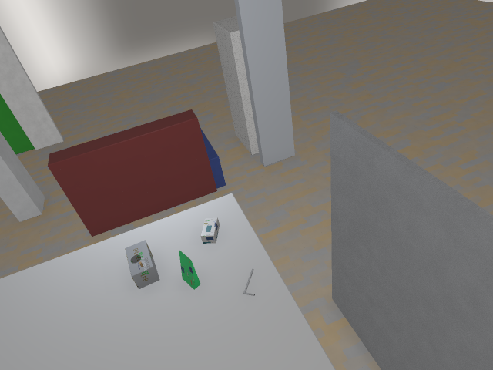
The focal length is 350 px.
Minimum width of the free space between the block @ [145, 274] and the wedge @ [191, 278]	5 centimeters
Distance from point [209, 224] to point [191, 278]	16 centimeters
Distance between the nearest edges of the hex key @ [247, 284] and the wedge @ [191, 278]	10 centimeters
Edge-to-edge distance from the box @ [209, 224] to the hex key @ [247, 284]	13 centimeters
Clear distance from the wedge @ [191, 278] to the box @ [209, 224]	9 centimeters
